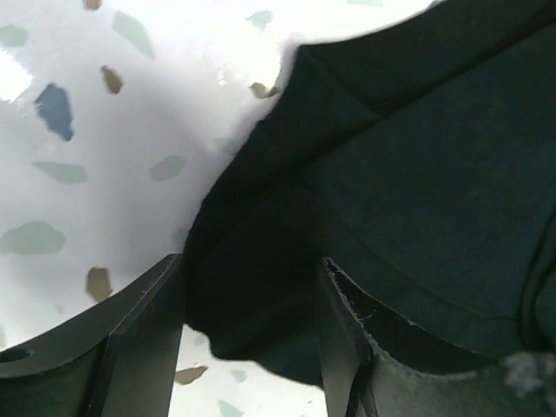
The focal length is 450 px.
| fingers to the black t-shirt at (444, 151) forward along the gripper's pointing direction | 34 mm |
| the black t-shirt side relative to gripper (left/right) | right |
